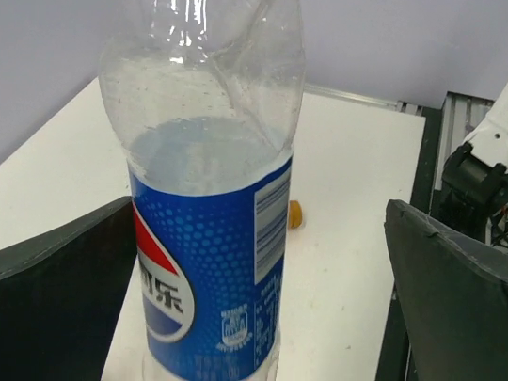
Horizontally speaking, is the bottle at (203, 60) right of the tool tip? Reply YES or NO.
NO
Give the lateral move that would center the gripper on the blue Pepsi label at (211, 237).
left: 1.3 centimetres
